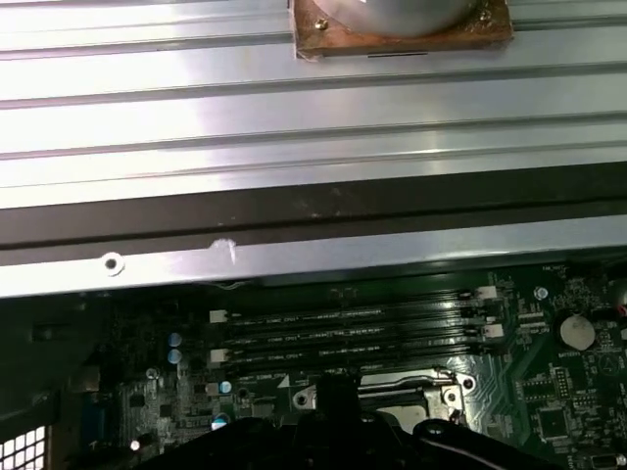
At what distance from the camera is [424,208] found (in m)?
0.082

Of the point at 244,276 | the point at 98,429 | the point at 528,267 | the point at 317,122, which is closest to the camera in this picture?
the point at 244,276

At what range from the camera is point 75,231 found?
0.080 meters

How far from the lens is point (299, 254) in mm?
81

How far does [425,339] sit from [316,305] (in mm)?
65

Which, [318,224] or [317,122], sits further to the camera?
[317,122]

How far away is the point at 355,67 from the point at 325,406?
0.801ft

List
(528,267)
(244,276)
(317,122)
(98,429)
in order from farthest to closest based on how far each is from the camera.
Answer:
(317,122)
(528,267)
(98,429)
(244,276)

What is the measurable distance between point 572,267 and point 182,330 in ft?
0.776

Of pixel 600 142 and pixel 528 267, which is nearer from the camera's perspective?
pixel 528 267

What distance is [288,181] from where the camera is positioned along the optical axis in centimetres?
26.5

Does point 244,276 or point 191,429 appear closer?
point 244,276

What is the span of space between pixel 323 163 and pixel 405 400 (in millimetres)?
158

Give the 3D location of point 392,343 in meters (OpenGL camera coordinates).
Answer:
(0.046, -0.059, -0.222)

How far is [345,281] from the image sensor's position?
0.229 m

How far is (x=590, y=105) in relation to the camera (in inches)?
10.98

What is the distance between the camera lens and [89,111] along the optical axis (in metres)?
0.269

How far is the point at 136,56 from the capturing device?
0.281 m

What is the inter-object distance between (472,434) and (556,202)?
0.198 feet

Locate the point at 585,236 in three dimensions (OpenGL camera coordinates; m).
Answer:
(0.059, 0.001, -0.084)

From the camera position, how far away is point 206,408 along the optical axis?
215mm

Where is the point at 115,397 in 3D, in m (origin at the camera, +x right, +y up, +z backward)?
(-0.110, -0.088, -0.215)

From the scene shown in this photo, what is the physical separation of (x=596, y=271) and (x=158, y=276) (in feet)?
0.843
